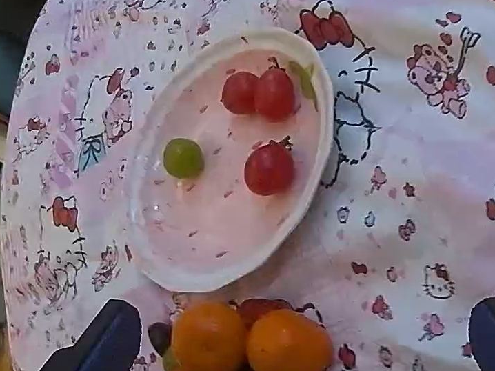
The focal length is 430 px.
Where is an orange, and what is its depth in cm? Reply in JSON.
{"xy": [288, 347], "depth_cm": 20.0}
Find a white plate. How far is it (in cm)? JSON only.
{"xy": [204, 232], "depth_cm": 30.5}
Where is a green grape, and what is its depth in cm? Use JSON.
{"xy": [181, 154], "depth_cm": 31.6}
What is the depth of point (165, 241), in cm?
31.0
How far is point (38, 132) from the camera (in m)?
0.47
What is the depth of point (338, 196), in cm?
24.0
